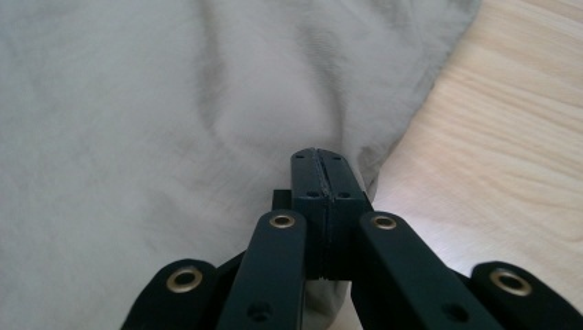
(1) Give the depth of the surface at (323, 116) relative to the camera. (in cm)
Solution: The camera sees the surface at (323, 116) at a depth of 11.6 cm.
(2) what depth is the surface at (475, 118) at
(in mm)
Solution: Looking through the camera, the surface at (475, 118) is about 134 mm away.
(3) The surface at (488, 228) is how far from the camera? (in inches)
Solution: The surface at (488, 228) has a depth from the camera of 4.4 in.
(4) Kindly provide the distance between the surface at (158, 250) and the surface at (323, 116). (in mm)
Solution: The distance from the surface at (158, 250) to the surface at (323, 116) is 74 mm.
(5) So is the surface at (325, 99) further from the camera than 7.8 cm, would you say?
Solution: Yes.
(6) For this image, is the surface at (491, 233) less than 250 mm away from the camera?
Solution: Yes.
